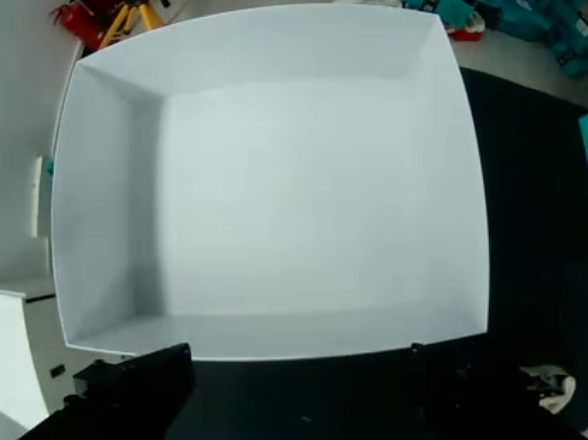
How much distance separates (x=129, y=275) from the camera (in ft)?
1.101

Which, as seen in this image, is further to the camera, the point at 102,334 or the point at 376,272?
the point at 376,272

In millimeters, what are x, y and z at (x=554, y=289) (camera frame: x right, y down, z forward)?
(413, 98, 330)

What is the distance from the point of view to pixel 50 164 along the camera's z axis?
1.275 ft

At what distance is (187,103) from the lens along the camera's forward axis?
1.154ft

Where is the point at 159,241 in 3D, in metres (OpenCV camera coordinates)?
(-0.165, 0.024, 0.341)

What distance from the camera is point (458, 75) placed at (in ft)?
0.674

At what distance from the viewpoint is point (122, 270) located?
1.057 feet

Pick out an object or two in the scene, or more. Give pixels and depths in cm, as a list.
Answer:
- shoebox (106, 181): 30.2 cm

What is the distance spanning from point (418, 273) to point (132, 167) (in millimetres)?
384

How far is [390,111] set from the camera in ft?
1.129

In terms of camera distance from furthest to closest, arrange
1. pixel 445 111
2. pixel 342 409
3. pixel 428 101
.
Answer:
1. pixel 342 409
2. pixel 428 101
3. pixel 445 111

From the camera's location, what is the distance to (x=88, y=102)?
25.7 cm

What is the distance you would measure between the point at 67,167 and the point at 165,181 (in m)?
0.131

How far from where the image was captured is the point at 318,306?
332mm

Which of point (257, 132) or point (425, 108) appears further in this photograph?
point (257, 132)

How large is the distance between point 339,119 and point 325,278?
188 millimetres

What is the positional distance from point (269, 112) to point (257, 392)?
350 mm
